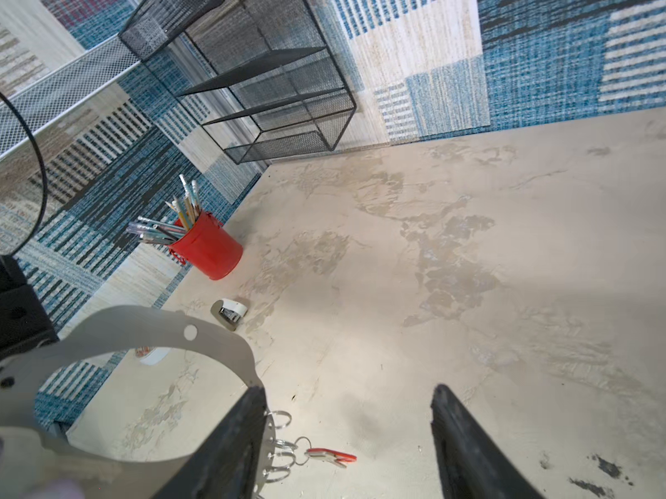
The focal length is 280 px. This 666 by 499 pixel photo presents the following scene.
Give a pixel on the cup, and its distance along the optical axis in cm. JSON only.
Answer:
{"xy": [206, 250], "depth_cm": 55.8}

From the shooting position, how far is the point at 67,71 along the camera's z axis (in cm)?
53.2

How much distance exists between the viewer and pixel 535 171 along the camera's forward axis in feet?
1.21

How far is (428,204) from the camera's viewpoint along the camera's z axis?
0.43 meters

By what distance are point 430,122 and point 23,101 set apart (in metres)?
0.71

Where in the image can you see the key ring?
(332, 456)

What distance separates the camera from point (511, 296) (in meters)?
0.29

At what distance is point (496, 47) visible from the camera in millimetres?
393

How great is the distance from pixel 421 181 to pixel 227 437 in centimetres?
46.0

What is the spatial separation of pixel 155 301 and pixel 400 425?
2.174ft

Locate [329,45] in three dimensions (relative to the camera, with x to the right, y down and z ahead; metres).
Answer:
(-0.006, -0.350, 0.512)

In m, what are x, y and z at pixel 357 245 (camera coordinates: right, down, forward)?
(0.041, -0.006, 0.456)

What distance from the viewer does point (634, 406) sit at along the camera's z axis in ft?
0.67

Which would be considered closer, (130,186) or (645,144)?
(645,144)

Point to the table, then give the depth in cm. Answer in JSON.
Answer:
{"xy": [514, 258], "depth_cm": 31.6}

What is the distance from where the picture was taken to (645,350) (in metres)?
0.22

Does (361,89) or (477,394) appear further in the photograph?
(361,89)

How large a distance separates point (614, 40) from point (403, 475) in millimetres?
522

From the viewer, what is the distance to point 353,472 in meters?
0.27

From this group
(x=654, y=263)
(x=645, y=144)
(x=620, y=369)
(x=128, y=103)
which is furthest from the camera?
(x=128, y=103)
